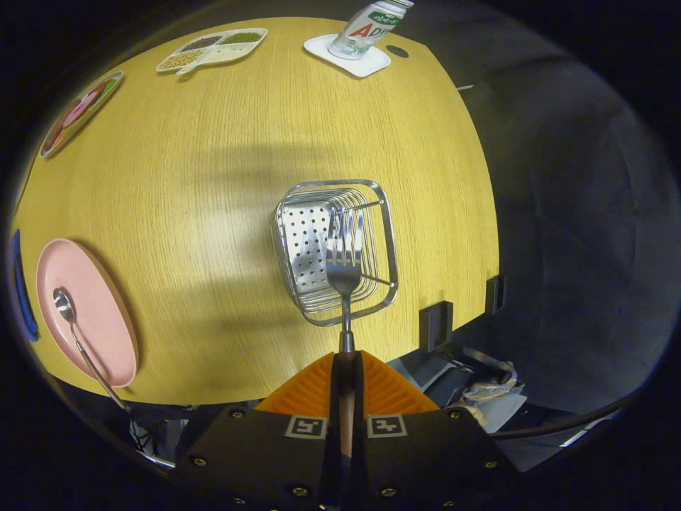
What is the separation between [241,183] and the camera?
0.221m

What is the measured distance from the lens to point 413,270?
317 mm

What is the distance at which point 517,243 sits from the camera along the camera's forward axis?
63.6cm

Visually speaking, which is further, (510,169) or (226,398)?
(510,169)

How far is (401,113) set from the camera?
0.295 metres

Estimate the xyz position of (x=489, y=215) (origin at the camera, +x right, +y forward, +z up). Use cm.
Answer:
(29.9, 39.5, 9.7)

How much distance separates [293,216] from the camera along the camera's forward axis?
0.781 feet

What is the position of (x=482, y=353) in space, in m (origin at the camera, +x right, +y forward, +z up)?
(0.739, 0.953, -0.587)

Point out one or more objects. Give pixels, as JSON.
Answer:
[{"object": "square wire cutlery holder", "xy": [306, 248]}]

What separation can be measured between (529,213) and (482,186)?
364 mm

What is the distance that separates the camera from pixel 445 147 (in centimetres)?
33.3

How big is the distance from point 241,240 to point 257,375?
7.17 inches

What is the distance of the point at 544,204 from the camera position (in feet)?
1.590

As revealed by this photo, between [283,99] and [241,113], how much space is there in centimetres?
5.9

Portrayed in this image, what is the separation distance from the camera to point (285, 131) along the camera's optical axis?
0.768ft

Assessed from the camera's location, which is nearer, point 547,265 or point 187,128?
point 187,128

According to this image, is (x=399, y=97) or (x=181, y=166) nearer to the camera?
(x=181, y=166)

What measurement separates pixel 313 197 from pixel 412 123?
23.2 cm
